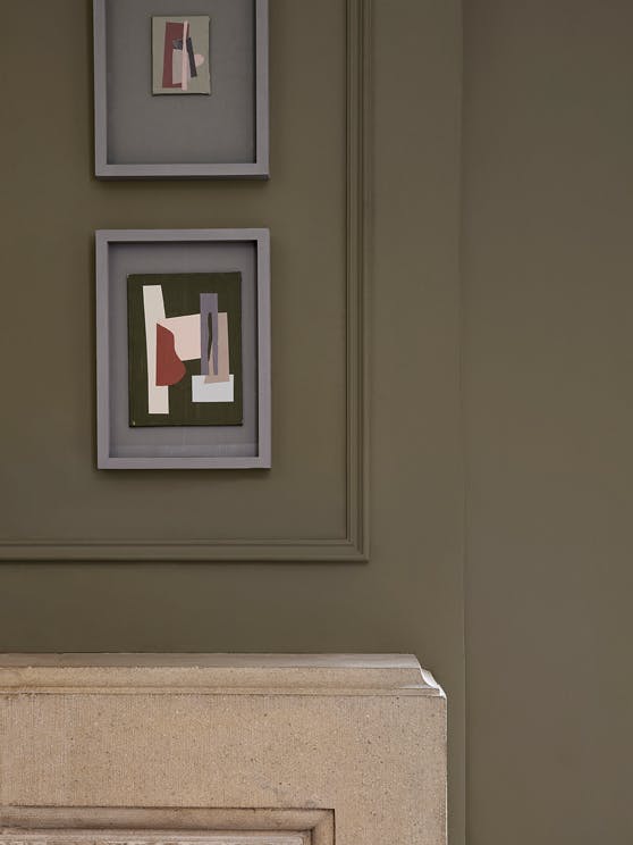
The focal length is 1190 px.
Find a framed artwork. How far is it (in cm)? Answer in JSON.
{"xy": [183, 348], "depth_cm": 199.0}
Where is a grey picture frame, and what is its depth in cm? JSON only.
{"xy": [259, 344], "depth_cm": 197.4}
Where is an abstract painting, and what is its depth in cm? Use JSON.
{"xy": [185, 349], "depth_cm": 199.0}
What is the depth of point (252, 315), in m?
1.990
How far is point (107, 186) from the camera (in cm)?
200.4
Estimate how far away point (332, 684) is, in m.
1.694
